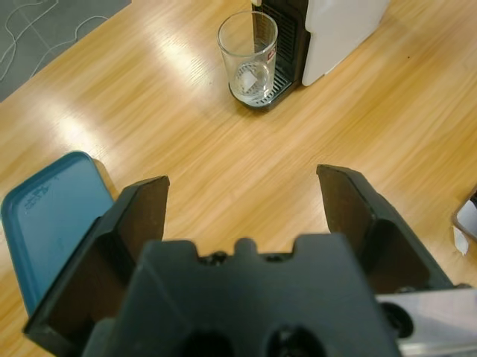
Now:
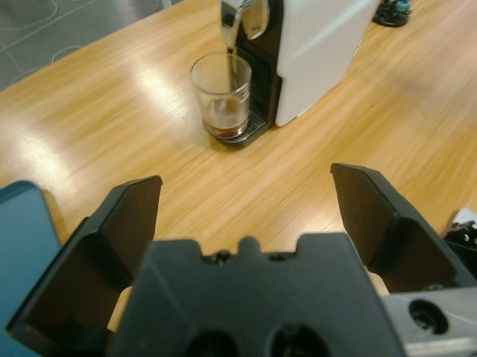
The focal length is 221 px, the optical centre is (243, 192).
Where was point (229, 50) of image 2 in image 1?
[255, 8]
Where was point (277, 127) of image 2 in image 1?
[304, 87]
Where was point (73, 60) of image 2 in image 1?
[101, 33]
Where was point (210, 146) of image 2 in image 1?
[236, 111]
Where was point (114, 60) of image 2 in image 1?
[139, 29]
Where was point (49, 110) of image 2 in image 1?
[87, 85]
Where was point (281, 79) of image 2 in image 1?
[309, 34]
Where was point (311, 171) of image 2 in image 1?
[339, 132]
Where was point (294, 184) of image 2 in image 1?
[321, 145]
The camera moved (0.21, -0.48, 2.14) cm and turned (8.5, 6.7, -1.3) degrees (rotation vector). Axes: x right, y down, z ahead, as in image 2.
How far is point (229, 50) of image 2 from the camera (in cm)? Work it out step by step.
Match in image 1: (255, 8)
Lens distortion: small
With the camera's turn undone = (255, 8) rotated by (-8.5, -6.7, 1.3) degrees = (233, 58)
Shift in y = 58 - 50 = 8 px, too small to triangulate
Estimated depth ≈ 27.5 cm
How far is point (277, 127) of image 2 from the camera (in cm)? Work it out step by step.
Match in image 1: (304, 87)
Lens distortion: small
With the camera's turn undone = (304, 87) rotated by (-8.5, -6.7, 1.3) degrees = (276, 128)
Shift in x = 276 - 277 = -1 px, too small to triangulate
Estimated depth ≈ 36.7 cm
